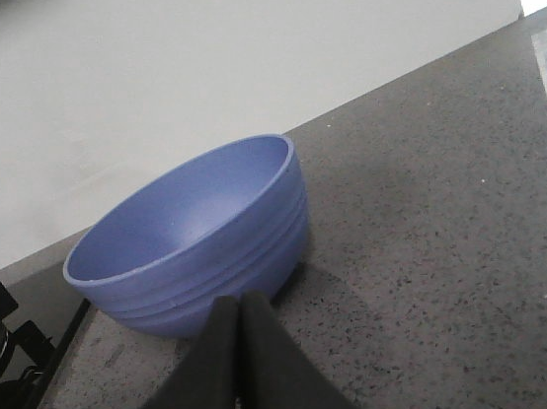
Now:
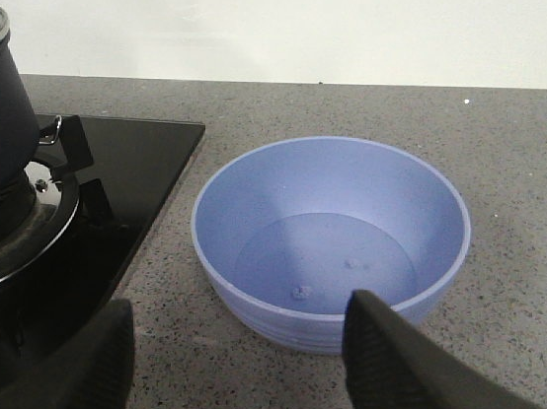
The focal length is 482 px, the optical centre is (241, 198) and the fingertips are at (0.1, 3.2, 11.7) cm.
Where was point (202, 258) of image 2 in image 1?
[84, 283]
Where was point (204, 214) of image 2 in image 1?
[85, 261]
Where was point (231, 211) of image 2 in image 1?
[124, 258]
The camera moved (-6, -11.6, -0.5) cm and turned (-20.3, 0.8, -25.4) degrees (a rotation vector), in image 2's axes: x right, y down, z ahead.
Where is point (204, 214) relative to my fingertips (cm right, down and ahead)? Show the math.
In image 1: (85, 261)
Lens distortion: small
With the camera's turn undone = (85, 261) rotated by (20.3, -0.8, 25.4) degrees = (97, 14)
Shift in y = 14 - 214 = -200 px
Pixels from centre = 14 - 198 = -184 px
Depth = (focal length × move down - pixels from centre × move ahead) / shift = (482 × (-11.6) - (-184) × (-0.5)) / (-200) = (-5591.2 - 92) / (-200) = -5683.2 / (-200) = 28.4 cm
Right of the camera = (x - centre x) × depth / focal length = (204 - 241) × 28.4 / 482 = -2.2 cm
Down from the camera = (y - centre y) × depth / focal length = (214 - 198) × 28.4 / 482 = 0.9 cm
From the fingertips = (right, down, depth) - fingertips = (-2.2, 0.9, 28.4) - (0.1, 3.2, 11.7) = (-2.3, -2.3, 16.7) cm
Between the fingers? no
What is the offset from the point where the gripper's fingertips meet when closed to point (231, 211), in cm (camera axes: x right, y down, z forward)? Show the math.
In image 1: (124, 258)
Lens distortion: small
With the camera's turn undone = (124, 258) rotated by (20.3, -0.8, 25.4) degrees = (136, 30)
Shift in y = 30 - 211 = -181 px
Pixels from centre = 30 - 198 = -168 px
Depth = (focal length × move down - pixels from centre × move ahead) / shift = (482 × (-11.6) - (-168) × (-0.5)) / (-181) = (-5591.2 - 84) / (-181) = -5675.2 / (-181) = 31.4 cm
Right of the camera = (x - centre x) × depth / focal length = (231 - 241) × 31.4 / 482 = -0.7 cm
Down from the camera = (y - centre y) × depth / focal length = (211 - 198) × 31.4 / 482 = 0.8 cm
From the fingertips = (right, down, depth) - fingertips = (-0.7, 0.8, 31.4) - (0.1, 3.2, 11.7) = (-0.8, -2.4, 19.7) cm
Between the fingers? no
